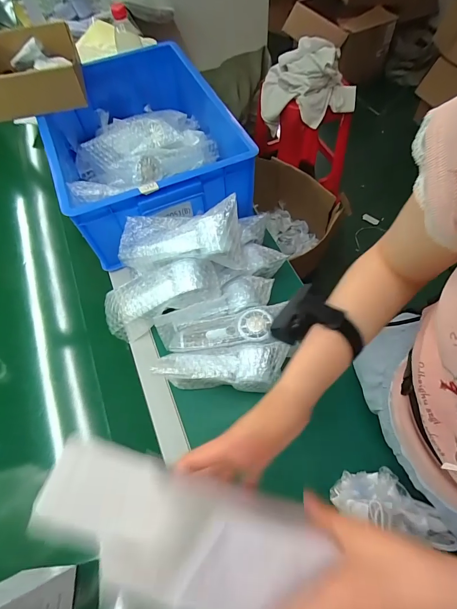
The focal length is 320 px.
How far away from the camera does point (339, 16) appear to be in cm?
179.0

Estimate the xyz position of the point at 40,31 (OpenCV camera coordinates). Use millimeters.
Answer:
(-373, -539, 676)

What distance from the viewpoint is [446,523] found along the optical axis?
1.265ft

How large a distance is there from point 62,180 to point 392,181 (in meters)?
1.622

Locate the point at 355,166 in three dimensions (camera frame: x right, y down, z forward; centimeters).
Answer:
(64.5, -69.6, 165.4)

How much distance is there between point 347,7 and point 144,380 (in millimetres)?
2306

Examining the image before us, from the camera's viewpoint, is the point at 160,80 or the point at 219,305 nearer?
the point at 219,305

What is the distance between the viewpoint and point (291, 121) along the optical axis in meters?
1.313

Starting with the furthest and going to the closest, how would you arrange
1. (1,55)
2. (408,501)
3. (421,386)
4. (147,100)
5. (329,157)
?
(329,157) > (147,100) > (1,55) > (408,501) > (421,386)

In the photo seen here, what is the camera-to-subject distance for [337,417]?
1.787ft

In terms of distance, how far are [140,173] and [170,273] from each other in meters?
0.232

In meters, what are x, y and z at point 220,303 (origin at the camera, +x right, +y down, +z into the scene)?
(-0.012, -0.001, 0.536)

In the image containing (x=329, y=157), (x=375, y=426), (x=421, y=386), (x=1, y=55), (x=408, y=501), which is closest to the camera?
(x=421, y=386)

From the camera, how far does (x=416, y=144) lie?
9.52 inches

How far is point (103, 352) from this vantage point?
2.640 ft

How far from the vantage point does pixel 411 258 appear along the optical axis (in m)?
0.317

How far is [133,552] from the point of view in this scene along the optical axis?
0.197 metres

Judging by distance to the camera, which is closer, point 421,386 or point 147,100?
point 421,386

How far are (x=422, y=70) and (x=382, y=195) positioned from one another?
122.2 cm

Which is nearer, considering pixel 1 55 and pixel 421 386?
pixel 421 386

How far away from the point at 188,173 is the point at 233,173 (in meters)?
0.089

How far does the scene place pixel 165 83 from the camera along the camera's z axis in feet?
2.685

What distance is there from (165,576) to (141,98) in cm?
95.7
